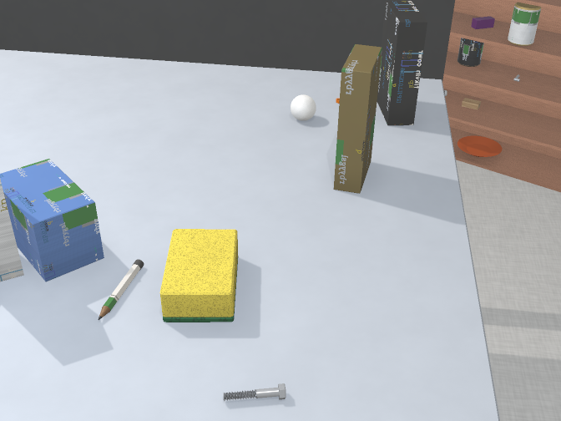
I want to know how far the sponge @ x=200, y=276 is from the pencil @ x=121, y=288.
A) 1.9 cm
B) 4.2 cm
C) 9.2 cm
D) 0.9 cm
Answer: C
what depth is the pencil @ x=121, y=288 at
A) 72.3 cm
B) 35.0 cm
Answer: A
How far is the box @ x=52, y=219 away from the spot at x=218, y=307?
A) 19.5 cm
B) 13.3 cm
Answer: A
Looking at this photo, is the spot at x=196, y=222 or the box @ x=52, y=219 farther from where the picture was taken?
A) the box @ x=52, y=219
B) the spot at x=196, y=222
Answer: B
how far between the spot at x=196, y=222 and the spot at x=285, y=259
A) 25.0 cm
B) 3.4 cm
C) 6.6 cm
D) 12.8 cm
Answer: D
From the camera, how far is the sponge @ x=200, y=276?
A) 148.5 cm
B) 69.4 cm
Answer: B
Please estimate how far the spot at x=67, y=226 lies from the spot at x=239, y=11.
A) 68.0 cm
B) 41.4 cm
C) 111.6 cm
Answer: A
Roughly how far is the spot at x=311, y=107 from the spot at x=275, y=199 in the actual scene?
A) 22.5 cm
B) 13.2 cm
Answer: A
